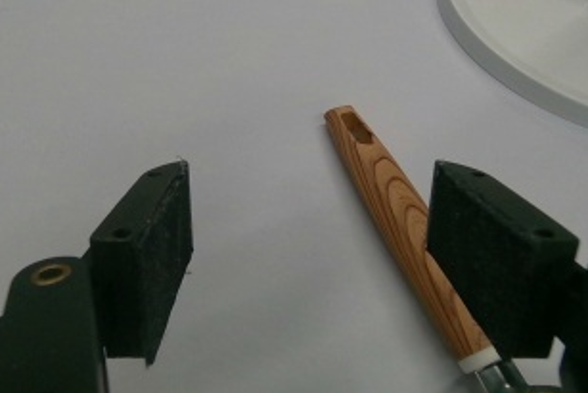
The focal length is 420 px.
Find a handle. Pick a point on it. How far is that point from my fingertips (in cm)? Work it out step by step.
Where the fingertips would meet: pixel (301, 194), depth ≈ 11.4 cm
Handle: pixel (391, 206), depth ≈ 16.4 cm
Forward = object depth - fingertip depth = 16.4 - 11.4 = 5.0 cm
Right of the fingertips ≈ 4.0 cm
Down from the fingertips ≈ 0.8 cm
Straight-line distance = √(forward² + right² + down²) = √(5.0² + 4.0² + 0.8²) = 6.5 cm
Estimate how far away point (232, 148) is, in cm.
19.6
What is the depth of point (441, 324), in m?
0.141
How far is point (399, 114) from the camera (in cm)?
21.5
